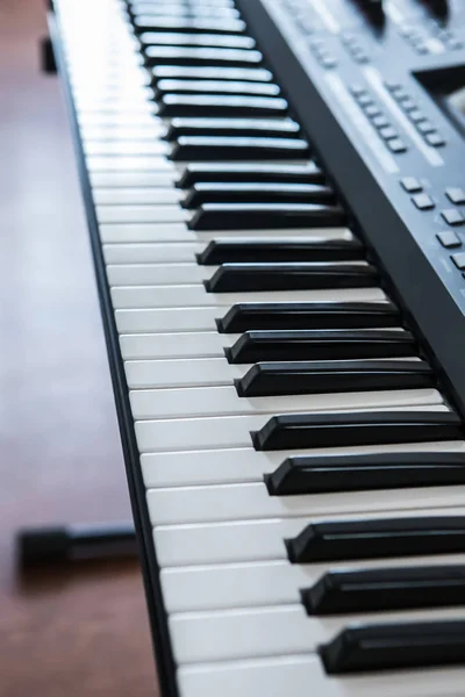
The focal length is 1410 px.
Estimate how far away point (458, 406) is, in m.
0.615
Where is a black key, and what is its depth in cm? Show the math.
Location: (356, 430)
Endpoints: (254, 435), (460, 425)
Size in the image = sqrt((460 - 254)^2 + (435 - 425)^2) = 206 px
Physical size ≈ 8.8 cm
Distance from the camera = focal length * physical size / size in the image = 1410 * 8.8 / 206 = 60.2 cm
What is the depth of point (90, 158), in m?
0.770
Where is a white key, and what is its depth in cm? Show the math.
Location: (264, 406)
Endpoints: (131, 403), (441, 399)
Size in the image = sqrt((441 - 131)^2 + (403 - 399)^2) = 310 px
Physical size ≈ 13.5 cm
Distance from the camera = focal length * physical size / size in the image = 1410 * 13.5 / 310 = 61.4 cm
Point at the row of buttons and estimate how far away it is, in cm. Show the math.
Location: (378, 120)
Endpoints: (353, 85), (401, 151)
Size in the image = sqrt((401 - 353)^2 + (151 - 85)^2) = 82 px
Physical size ≈ 4.3 cm
Distance from the camera = focal length * physical size / size in the image = 1410 * 4.3 / 82 = 73.9 cm
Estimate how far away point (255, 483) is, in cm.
58.1
